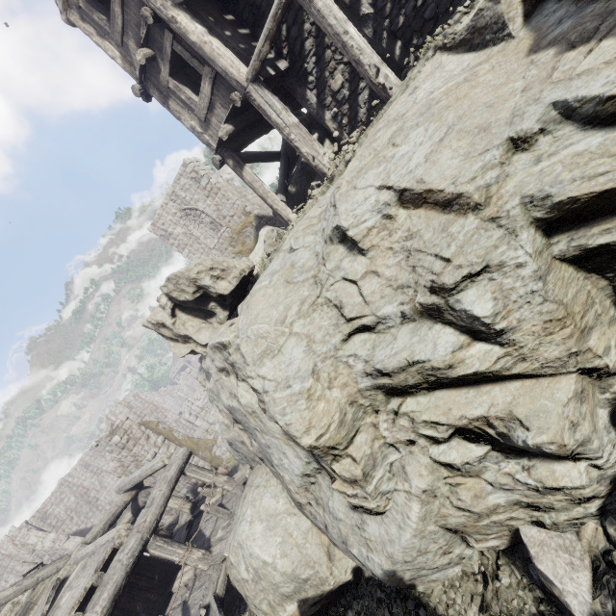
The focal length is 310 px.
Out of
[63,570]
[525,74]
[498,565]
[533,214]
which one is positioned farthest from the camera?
[63,570]

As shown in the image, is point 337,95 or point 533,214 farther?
point 337,95

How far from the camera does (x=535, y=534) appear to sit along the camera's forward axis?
4.09 m

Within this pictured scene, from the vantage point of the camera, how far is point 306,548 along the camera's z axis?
6902 mm

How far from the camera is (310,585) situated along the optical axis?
654cm

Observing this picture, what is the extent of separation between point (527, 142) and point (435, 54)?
9.25ft

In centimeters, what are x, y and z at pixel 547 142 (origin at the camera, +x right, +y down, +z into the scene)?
(256, -176, 329)

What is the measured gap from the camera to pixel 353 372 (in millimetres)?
4801

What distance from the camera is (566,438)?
3400 mm

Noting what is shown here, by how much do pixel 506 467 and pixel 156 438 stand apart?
1639cm

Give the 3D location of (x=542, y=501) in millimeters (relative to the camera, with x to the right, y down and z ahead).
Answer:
(2996, 2479, 3938)

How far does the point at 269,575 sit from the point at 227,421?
16.4ft

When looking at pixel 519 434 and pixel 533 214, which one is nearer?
pixel 533 214

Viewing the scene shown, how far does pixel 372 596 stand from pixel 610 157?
26.3 feet

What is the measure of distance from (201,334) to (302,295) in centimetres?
431

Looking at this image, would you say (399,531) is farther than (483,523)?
Yes

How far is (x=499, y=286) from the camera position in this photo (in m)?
3.48

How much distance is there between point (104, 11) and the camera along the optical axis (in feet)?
27.3

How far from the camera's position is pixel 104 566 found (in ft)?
29.8

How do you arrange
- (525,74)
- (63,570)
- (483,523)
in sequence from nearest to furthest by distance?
(525,74), (483,523), (63,570)

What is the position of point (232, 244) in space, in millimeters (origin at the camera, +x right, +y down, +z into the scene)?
(-5485, -4577, 22359)

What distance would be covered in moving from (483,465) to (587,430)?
1.40 m

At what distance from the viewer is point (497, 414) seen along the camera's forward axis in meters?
3.90
